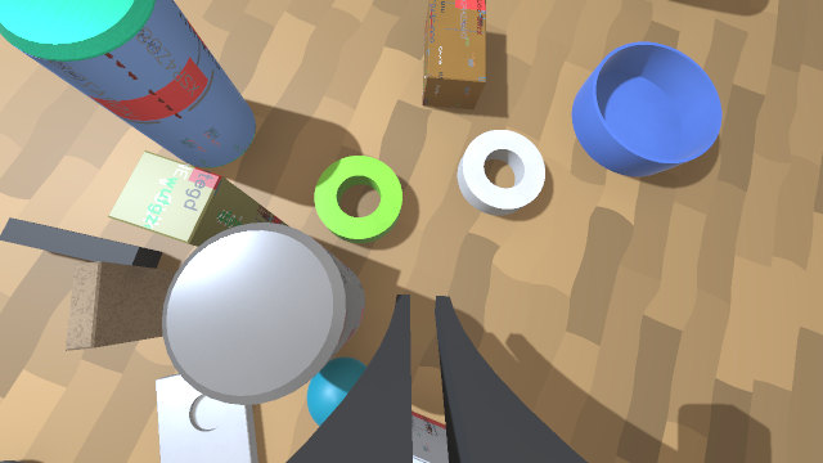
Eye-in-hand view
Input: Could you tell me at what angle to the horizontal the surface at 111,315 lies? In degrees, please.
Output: 90
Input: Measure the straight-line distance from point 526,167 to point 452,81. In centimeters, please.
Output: 8.6
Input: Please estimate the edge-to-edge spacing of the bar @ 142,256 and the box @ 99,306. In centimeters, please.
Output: 2.6
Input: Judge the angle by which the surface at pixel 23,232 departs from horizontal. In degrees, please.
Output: 0
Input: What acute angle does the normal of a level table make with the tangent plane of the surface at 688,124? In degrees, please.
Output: 6
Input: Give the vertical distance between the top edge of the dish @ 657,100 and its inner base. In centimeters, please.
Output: 3.1
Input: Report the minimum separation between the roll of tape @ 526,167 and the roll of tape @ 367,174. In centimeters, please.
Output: 4.8
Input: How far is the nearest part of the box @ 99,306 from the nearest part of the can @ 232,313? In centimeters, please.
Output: 4.5
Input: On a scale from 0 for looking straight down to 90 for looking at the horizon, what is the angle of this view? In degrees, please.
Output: 12
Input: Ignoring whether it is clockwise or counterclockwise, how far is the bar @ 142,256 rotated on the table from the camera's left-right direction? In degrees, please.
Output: 13
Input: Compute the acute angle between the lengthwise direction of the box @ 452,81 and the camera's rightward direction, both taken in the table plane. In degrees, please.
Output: 88
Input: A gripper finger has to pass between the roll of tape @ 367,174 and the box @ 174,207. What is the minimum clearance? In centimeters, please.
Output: 2.3
